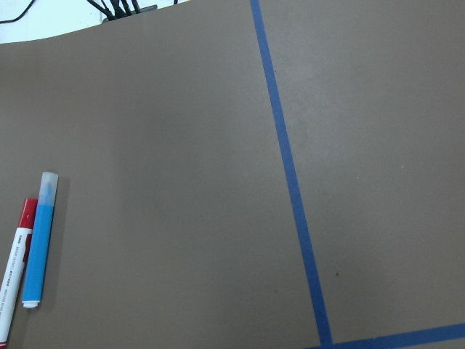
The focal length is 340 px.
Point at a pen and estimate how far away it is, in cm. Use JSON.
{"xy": [44, 214], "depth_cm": 34.1}
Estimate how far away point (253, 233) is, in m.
0.313
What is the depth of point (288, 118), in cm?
34.6
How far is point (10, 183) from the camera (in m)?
0.373
